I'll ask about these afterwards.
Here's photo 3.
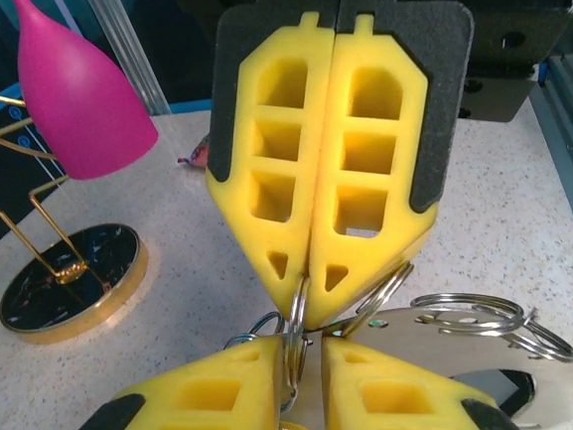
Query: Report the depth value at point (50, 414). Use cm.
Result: 31.9 cm
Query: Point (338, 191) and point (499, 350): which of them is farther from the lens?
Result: point (499, 350)
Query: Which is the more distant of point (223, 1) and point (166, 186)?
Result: point (166, 186)
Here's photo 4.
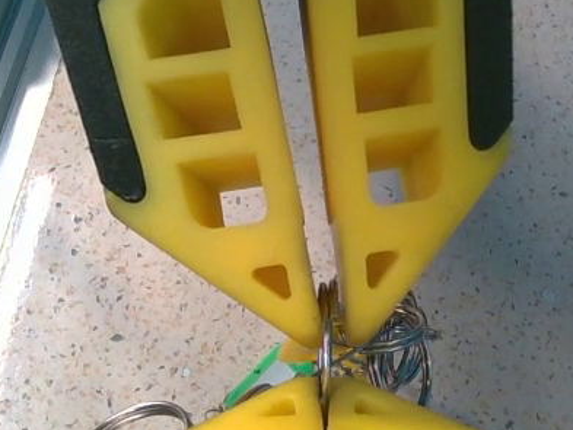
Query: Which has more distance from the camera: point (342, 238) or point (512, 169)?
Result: point (512, 169)
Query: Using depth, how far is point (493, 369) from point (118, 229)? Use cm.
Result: 19.9 cm
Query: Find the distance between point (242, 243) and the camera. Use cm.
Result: 8.1 cm
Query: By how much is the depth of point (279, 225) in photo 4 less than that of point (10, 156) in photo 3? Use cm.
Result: 49.7 cm
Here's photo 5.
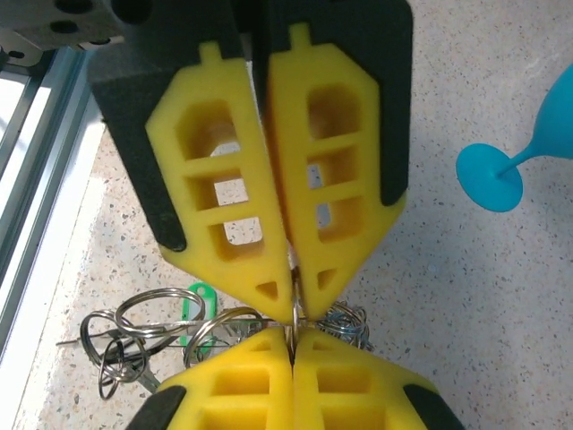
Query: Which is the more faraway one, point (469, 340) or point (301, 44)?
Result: point (469, 340)
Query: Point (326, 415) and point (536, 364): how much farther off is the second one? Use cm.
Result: 22.9 cm
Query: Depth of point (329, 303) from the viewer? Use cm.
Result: 8.5 cm
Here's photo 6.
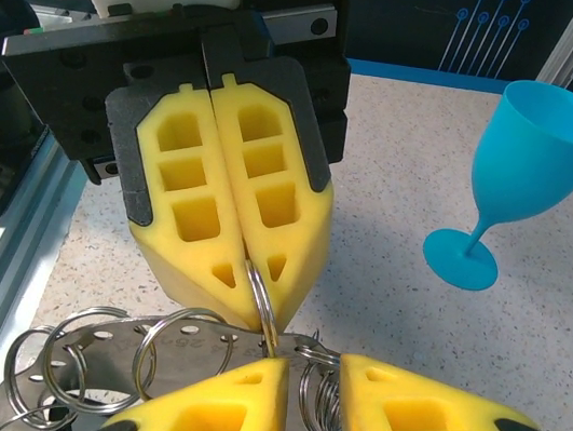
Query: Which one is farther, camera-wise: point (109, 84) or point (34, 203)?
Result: point (34, 203)
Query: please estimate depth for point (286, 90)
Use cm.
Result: 11.3 cm
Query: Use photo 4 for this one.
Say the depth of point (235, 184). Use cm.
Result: 8.7 cm
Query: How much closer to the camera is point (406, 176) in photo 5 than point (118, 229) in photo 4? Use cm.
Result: 21.2 cm
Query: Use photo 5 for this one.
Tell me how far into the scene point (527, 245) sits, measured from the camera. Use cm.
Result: 32.6 cm
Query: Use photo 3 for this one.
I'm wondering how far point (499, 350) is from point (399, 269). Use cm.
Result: 4.8 cm
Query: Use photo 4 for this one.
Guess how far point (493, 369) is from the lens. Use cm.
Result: 28.2 cm
